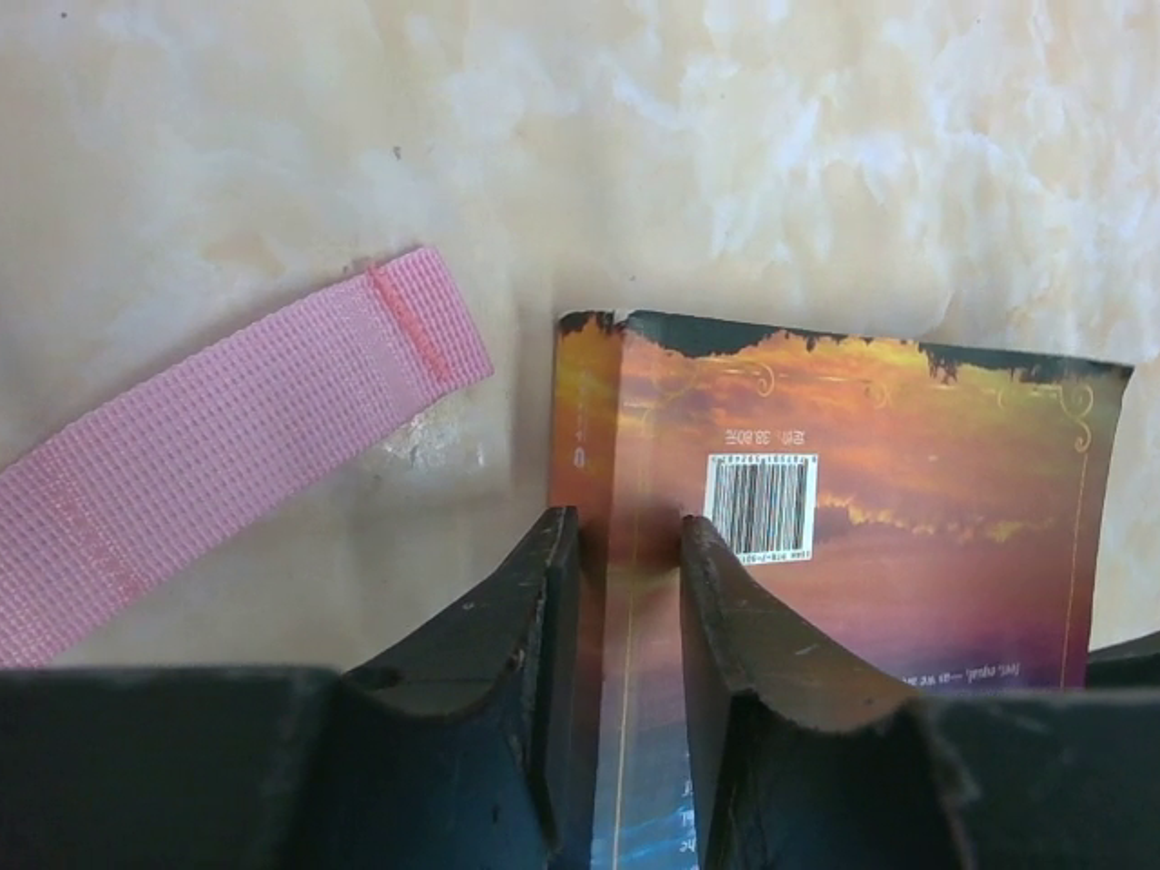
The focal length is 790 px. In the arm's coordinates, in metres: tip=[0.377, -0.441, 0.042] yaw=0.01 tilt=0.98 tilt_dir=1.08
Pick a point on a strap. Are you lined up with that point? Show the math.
Strap: at (153, 479)
Where the gripper would land if lowered straight down: (627, 536)
Gap right in the picture: about -0.076 m
Gap up in the picture: about 0.014 m
Picture right, in the arm's axes = (cos(yaw), sin(yaw)) = (cos(0.01), sin(0.01)) = (1.000, 0.010)
Picture up, in the arm's axes = (-sin(yaw), cos(yaw)) = (-0.010, 1.000)
Move = gap right * picture right + gap up * picture up = -0.076 * (1.000, 0.010) + 0.014 * (-0.010, 1.000) = (-0.076, 0.013) m
New position = tip + move = (0.377, -0.441) + (-0.076, 0.013) = (0.301, -0.428) m
Distance to move = sqrt((-0.076)^2 + 0.013^2) = 0.077 m
Lined up (within 0.02 m)? 0.077 >= 0.02, so no
